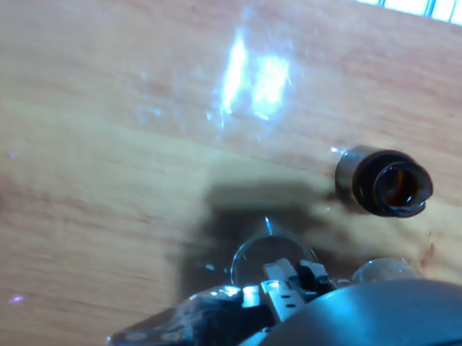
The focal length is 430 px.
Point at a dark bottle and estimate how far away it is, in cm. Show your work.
Position in the image: (383, 183)
Edges: (379, 215), (389, 150)
Apparent span = √((389 − 379)² + (215 − 150)²) = 66 px
Actual span ≈ 5.3 cm
Depth = focal length × actual span ÷ apparent span = 430 × 5.3 ÷ 66 = 34.5 cm
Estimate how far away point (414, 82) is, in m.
0.413
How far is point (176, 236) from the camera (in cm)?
44.3
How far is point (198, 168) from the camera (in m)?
0.433
